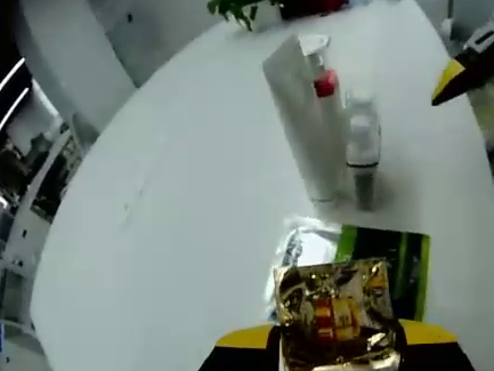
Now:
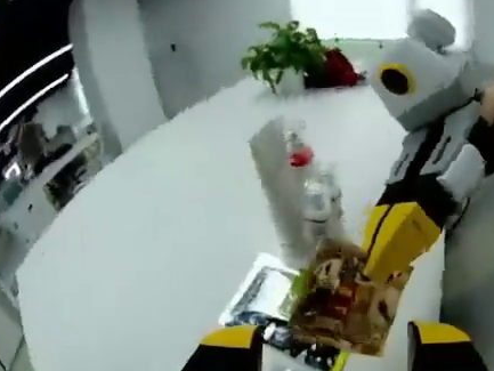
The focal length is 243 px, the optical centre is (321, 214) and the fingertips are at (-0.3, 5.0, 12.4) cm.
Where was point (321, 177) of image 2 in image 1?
[364, 107]
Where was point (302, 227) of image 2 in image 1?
[342, 174]
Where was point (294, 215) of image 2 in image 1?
[329, 158]
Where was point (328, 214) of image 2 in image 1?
[376, 154]
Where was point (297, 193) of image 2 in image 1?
[329, 131]
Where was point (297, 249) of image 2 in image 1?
[335, 202]
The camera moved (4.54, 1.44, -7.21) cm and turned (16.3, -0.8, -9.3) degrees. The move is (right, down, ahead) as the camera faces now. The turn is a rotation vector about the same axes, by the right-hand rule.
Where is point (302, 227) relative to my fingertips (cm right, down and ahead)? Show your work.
In image 1: (342, 174)
Lens distortion: small
Without the rotation = (342, 174) rotated by (-16.3, 0.8, 9.3) degrees = (346, 248)
Parallax in x = 346 − 302 = 44 px
Pixels from centre = 346 − 321 = 25 px
Depth = (focal length × move right − pixels from centre × move ahead) ÷ parallax = (243 × 4.54 − 25 × (-7.21)) ÷ 44 = (1103.22 − (-180.25)) ÷ 44 = 1283.47 ÷ 44 = 29.2 cm
Right of the camera = (x − centre x) × depth ÷ focal length = (302 − 321) × 29.2 ÷ 243 = -2.3 cm
Down from the camera = (y − centre y) × depth ÷ focal length = (227 − 214) × 29.2 ÷ 243 = 1.6 cm
From the fingertips = (right, down, depth) − fingertips = (-2.3, 1.6, 29.2) − (-0.3, 5.0, 12.4) = (-2.0, -3.4, 16.8) cm
Would the fingertips close on that exact spot? no
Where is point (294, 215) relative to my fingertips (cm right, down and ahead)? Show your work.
In image 1: (329, 158)
Lens distortion: small
Without the rotation = (329, 158) rotated by (-16.3, 0.8, 9.3) degrees = (335, 230)
Parallax in x = 335 − 294 = 41 px
Pixels from centre = 335 − 321 = 14 px
Depth = (focal length × move right − pixels from centre × move ahead) ÷ parallax = (243 × 4.54 − 14 × (-7.21)) ÷ 41 = (1103.22 − (-100.94)) ÷ 41 = 1204.16 ÷ 41 = 29.4 cm
Right of the camera = (x − centre x) × depth ÷ focal length = (294 − 321) × 29.4 ÷ 243 = -3.3 cm
Down from the camera = (y − centre y) × depth ÷ focal length = (215 − 214) × 29.4 ÷ 243 = 0.1 cm
From the fingertips = (right, down, depth) − fingertips = (-3.3, 0.1, 29.4) − (-0.3, 5.0, 12.4) = (-3.0, -4.9, 17.0) cm
Would the fingertips close on that exact spot? no
